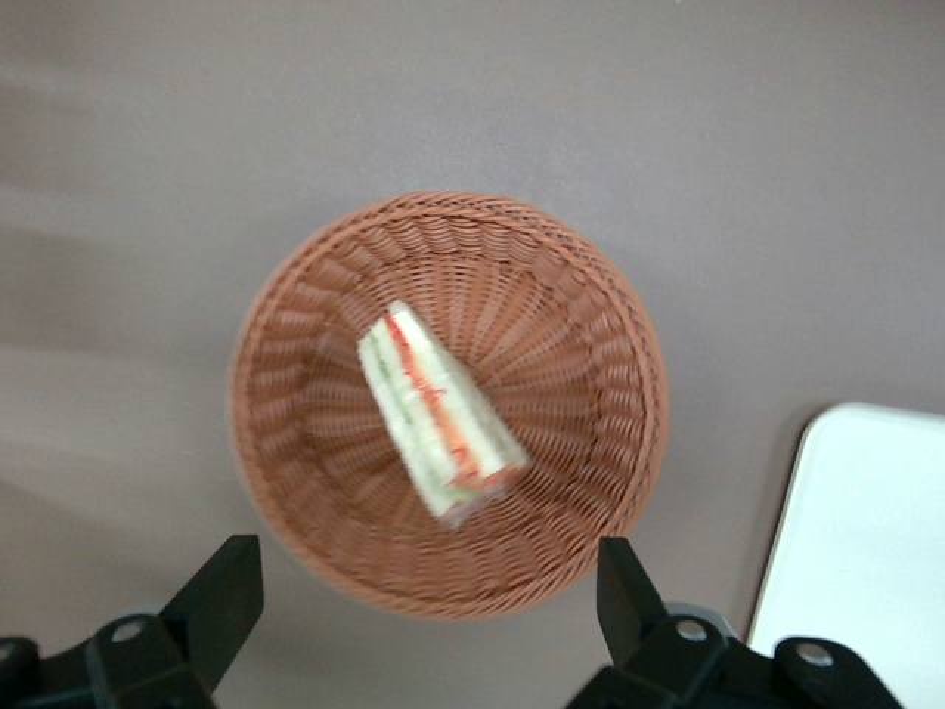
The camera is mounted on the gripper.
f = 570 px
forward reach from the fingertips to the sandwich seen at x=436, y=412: 7 inches
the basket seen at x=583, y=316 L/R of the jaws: right
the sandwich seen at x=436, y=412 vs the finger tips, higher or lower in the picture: higher
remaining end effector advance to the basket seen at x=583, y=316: 10 inches
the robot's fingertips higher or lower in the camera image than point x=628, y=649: higher
